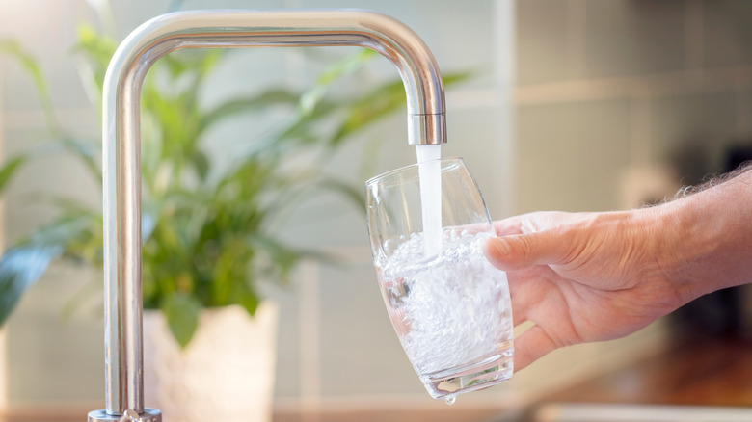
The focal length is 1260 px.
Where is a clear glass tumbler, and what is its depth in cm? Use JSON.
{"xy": [441, 276], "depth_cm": 60.7}
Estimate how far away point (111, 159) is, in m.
0.57
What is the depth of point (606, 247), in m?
0.69
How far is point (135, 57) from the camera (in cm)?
56.8
